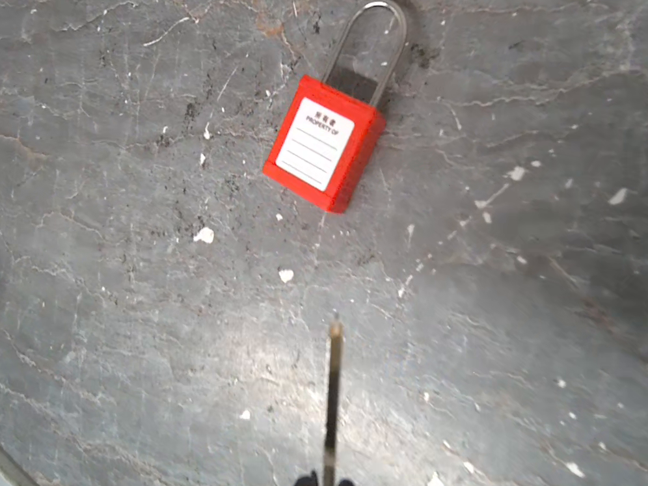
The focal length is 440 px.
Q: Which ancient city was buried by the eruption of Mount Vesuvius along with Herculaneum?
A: Pompeii
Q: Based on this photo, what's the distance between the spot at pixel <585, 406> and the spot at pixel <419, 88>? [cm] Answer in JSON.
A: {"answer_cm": 14.0}
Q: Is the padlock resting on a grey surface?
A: Yes, it is lying on a grey surface.
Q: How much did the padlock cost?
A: The photo can't show that
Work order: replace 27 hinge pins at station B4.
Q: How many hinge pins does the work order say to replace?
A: 27 hinge pins
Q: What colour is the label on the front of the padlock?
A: White
